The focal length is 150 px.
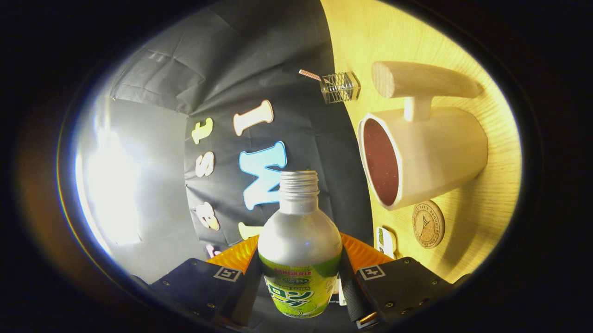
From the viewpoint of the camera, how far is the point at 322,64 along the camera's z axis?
685mm

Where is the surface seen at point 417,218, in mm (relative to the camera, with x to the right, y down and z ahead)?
(149, 67, 142)

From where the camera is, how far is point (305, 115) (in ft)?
2.294

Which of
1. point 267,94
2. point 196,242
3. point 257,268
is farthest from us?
point 196,242

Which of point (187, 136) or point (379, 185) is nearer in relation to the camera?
point (379, 185)

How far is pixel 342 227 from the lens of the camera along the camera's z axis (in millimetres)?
617

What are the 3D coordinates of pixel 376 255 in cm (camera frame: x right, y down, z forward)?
(5.5, 6.9, 8.3)

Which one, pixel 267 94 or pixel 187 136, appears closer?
pixel 267 94

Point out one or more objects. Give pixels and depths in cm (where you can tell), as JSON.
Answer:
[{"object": "bottle", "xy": [300, 245], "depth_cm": 8.6}, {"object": "counter", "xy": [484, 94]}, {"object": "cup", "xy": [424, 154], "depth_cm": 5.4}]

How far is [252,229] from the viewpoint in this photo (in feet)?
2.450

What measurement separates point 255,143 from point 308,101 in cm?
37.7

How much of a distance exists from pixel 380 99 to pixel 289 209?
0.293 meters

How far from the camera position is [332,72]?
66.2 cm

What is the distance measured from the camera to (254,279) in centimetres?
7.6

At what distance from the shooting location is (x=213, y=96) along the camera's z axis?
0.915 metres

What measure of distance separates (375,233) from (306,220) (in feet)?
1.360

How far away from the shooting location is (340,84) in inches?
13.82

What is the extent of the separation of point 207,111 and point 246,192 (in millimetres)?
835
